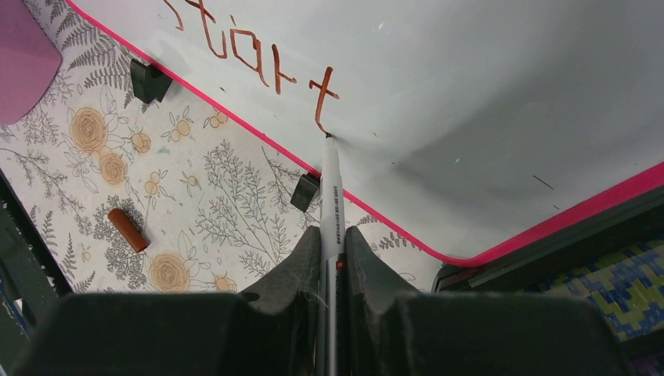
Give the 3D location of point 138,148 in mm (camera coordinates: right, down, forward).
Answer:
(-167, -37, 286)

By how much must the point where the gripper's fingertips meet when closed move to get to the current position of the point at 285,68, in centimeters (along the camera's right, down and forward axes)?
(-2.3, -7.8, 1.4)

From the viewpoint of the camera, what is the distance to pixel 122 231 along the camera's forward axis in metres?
0.288

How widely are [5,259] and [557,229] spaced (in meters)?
0.474

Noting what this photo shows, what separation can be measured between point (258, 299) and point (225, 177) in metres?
0.212

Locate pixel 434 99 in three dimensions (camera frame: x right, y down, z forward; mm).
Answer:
(37, -34, 126)

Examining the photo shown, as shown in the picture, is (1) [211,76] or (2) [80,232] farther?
(2) [80,232]

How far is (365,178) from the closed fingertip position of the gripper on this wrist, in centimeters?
5.5

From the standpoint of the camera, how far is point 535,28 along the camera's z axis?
9.1 cm

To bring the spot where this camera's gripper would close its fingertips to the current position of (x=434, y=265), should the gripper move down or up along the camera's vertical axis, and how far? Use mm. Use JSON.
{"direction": "down", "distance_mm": 32}

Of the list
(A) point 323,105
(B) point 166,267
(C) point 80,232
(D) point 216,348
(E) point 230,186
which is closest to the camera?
(D) point 216,348

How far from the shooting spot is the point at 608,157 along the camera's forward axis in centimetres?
10.4

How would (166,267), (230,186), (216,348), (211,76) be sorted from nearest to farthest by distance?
(216,348), (211,76), (230,186), (166,267)

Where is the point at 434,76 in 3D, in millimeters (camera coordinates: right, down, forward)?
(35, -41, 119)

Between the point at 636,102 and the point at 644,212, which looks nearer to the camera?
the point at 636,102

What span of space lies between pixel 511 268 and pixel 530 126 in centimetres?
9.3

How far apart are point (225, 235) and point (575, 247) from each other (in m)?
0.235

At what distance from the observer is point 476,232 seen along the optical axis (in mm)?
171

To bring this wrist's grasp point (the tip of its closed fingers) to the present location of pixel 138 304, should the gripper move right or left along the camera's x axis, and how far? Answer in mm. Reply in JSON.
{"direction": "left", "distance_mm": 19}

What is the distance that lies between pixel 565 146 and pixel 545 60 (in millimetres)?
31

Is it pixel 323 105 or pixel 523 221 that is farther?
pixel 323 105

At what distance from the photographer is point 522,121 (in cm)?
11.2

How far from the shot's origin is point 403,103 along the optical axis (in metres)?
0.136

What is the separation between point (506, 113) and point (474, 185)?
0.041 metres

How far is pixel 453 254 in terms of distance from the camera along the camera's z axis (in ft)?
0.654

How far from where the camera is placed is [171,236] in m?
0.287

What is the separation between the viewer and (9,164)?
12.80 inches
